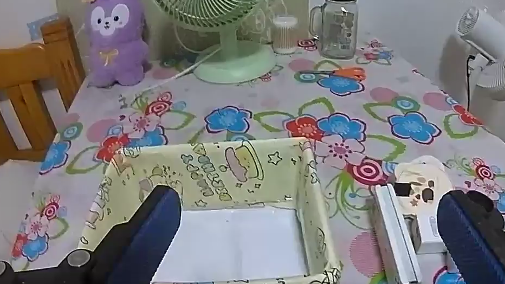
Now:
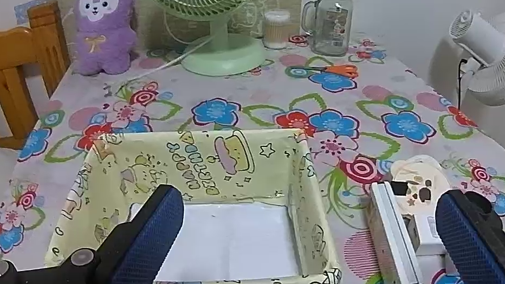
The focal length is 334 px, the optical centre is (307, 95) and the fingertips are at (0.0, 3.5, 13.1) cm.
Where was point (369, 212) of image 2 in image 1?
[374, 213]
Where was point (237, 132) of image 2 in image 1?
[246, 142]
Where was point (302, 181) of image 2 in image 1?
[306, 187]
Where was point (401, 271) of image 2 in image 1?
[401, 269]
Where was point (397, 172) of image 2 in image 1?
[401, 173]
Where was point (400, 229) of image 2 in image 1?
[401, 230]
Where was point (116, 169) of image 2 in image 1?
[134, 180]
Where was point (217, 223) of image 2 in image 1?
[230, 227]
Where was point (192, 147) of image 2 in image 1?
[204, 157]
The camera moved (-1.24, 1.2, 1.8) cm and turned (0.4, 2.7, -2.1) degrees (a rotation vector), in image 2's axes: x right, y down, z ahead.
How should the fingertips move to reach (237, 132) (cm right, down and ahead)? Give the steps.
Match in image 1: (246, 142)
Lens distortion: too large to triangulate
Depth ≈ 29.0 cm
Right of the camera = (x − centre x) × depth / focal length = (237 − 307) × 29.0 / 334 = -6.1 cm
Down from the camera = (y − centre y) × depth / focal length = (132 − 95) × 29.0 / 334 = 3.2 cm
From the fingertips = (right, down, depth) − fingertips = (-6.1, 3.2, 29.0) − (0.0, 3.5, 13.1) = (-6.1, -0.3, 15.9) cm
Would the fingertips close on that exact spot? no
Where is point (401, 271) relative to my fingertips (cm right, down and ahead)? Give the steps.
Match in image 1: (401, 269)
Lens distortion: large, but it has little effect on this depth
With the camera's turn undone = (401, 269) rotated by (-0.4, -2.7, 2.1) degrees = (378, 273)
Shift in x = 378 − 401 = -23 px
Pixels from centre = 378 − 307 = 71 px
Depth = (focal length × move right − pixels from centre × move ahead) / shift = (334 × (-1.24) − 71 × 1.8) / (-23) = (-414.16 − 127.8) / (-23) = -541.96 / (-23) = 23.6 cm
Right of the camera ≈ 7.6 cm
Down from the camera ≈ 14.2 cm
From the fingertips = (right, down, depth) − fingertips = (7.6, 14.2, 23.6) − (0.0, 3.5, 13.1) = (7.6, 10.7, 10.5) cm
Would the fingertips close on that exact spot? no
